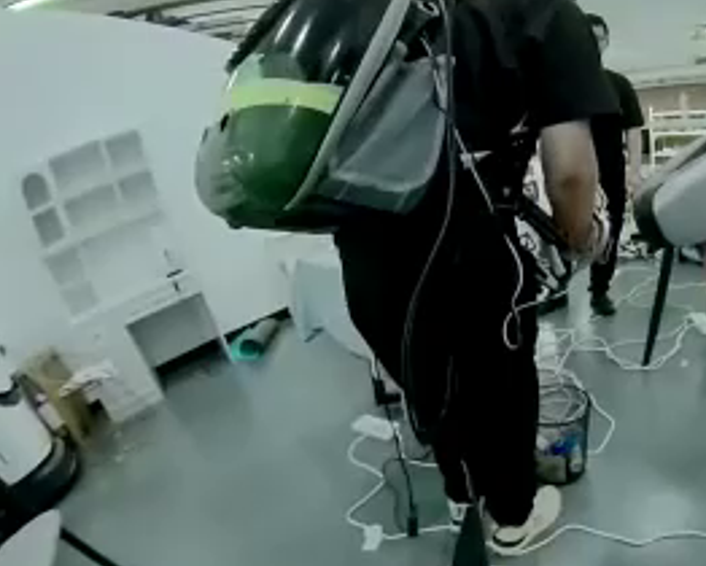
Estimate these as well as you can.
Relative to the camera, pixel x=233, y=305 sits at a depth of 3.67 metres.
From the viewpoint of this photo, pixel x=432, y=513 is 1.19 metres away.
Pixel x=109, y=462 and pixel x=311, y=349 differ in depth, and the closer of them is pixel x=109, y=462.
Of pixel x=230, y=367 and pixel x=610, y=448, nearest the camera position is pixel x=610, y=448.
Seen from the camera, pixel x=265, y=421 lies at a depth of 2.22 metres.
